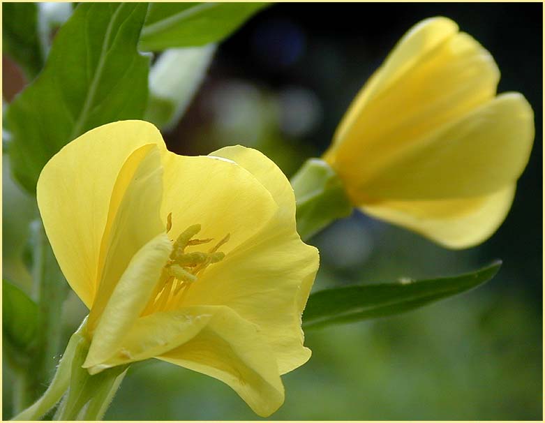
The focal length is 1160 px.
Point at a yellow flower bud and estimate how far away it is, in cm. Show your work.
Pixel: (434, 139)
Endpoints: (434, 239), (436, 17)
Apparent span = sqrt((436 - 434)**2 + (239 - 17)**2) = 222 px
True span ~ 4.3 cm
Depth = focal length * true span / apparent span = 1160 * 4.3 / 222 = 22.5 cm
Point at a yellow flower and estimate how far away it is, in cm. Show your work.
Pixel: (181, 257)
Endpoints: (62, 150), (301, 364)
Apparent span = sqrt((301 - 62)**2 + (364 - 150)**2) = 321 px
True span ~ 4.5 cm
Depth = focal length * true span / apparent span = 1160 * 4.5 / 321 = 16.3 cm
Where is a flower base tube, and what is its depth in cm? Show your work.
Pixel: (318, 197)
Endpoints: (318, 158), (318, 231)
Apparent span = 231 - 158 = 73 px
True span ~ 1.4 cm
Depth = focal length * true span / apparent span = 1160 * 1.4 / 73 = 22.2 cm
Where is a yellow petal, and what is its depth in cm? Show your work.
Pixel: (266, 269)
Endpoints: (255, 150), (280, 372)
Apparent span = sqrt((280 - 255)**2 + (372 - 150)**2) = 223 px
True span ~ 3.2 cm
Depth = focal length * true span / apparent span = 1160 * 3.2 / 223 = 16.6 cm
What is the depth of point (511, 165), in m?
0.228
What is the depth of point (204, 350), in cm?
15.9
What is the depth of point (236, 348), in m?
0.157
